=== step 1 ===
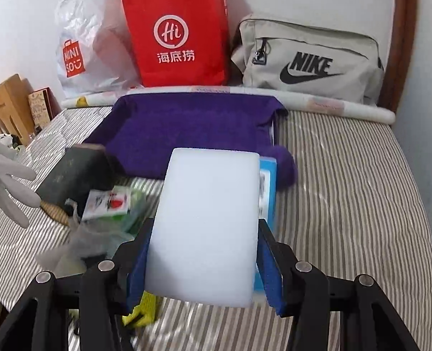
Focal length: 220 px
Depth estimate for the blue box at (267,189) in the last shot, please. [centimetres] About 22.9 cm.
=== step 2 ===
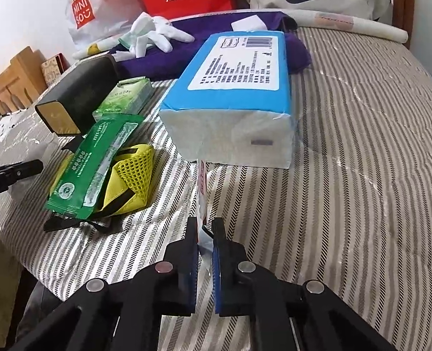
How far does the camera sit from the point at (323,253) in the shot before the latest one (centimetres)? About 23.1 cm.
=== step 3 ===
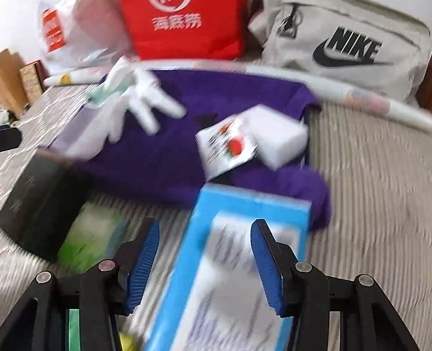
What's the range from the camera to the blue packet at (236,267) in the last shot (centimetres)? About 13.8 cm.
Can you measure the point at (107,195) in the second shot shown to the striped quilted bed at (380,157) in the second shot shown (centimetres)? About 23.1 cm.
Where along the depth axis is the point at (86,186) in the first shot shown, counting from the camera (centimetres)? About 26.4 cm.
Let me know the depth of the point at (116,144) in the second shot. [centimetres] About 18.8 cm.
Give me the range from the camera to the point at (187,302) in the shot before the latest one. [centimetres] About 6.4 cm.
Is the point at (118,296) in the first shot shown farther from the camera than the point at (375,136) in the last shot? Nope.
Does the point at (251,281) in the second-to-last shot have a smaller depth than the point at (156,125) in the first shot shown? Yep.
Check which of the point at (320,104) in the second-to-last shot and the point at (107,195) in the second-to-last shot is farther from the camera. The point at (320,104) in the second-to-last shot.
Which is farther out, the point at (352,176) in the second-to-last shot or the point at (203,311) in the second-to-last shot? The point at (352,176) in the second-to-last shot.
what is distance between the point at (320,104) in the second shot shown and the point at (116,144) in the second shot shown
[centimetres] About 20.8 cm.
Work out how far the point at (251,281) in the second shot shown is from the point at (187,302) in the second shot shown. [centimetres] About 2.3 cm.
